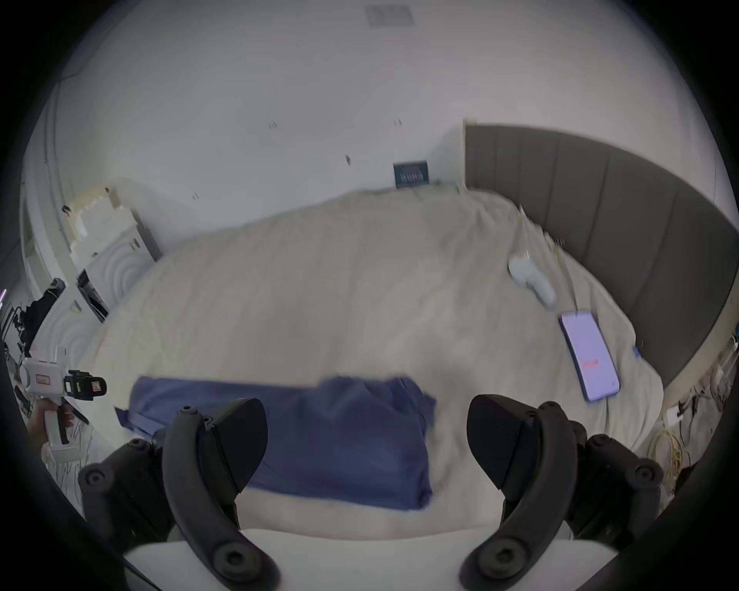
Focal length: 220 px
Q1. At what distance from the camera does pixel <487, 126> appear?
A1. Approximately 59.2 cm

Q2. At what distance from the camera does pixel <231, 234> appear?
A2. Approximately 93.6 cm

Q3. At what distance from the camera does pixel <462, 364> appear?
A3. Approximately 28.8 cm

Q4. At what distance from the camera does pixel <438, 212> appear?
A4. Approximately 64.1 cm

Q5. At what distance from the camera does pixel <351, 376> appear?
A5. Approximately 30.8 cm

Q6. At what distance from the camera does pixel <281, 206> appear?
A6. Approximately 109.4 cm

